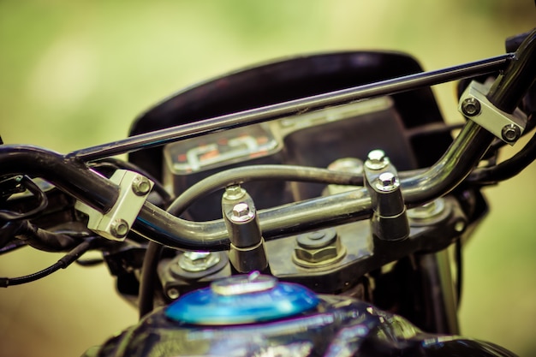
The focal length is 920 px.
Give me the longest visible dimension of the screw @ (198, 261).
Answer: Maybe 28 millimeters.
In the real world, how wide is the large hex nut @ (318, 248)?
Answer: Roughly 32 millimeters.
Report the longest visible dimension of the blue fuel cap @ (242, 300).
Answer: About 84 millimeters, I think.
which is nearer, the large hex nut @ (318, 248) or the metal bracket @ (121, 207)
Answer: That's the metal bracket.
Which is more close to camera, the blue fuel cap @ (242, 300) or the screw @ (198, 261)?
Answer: Looks like the blue fuel cap.
